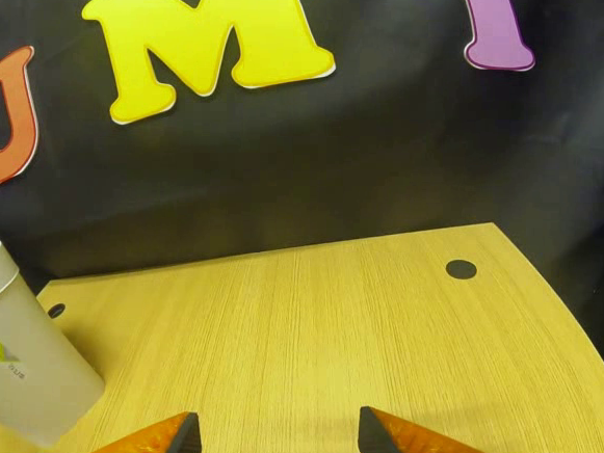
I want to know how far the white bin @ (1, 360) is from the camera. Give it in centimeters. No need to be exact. 24 cm
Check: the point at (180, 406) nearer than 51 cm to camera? yes
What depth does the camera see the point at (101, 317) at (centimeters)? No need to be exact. 56 cm
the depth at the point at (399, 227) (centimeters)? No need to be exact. 64 cm
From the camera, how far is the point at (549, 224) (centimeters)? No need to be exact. 59 cm
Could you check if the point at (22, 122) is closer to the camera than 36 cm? no
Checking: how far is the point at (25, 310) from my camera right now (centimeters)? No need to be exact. 28 cm
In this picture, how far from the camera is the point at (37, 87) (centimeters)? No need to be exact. 42 cm
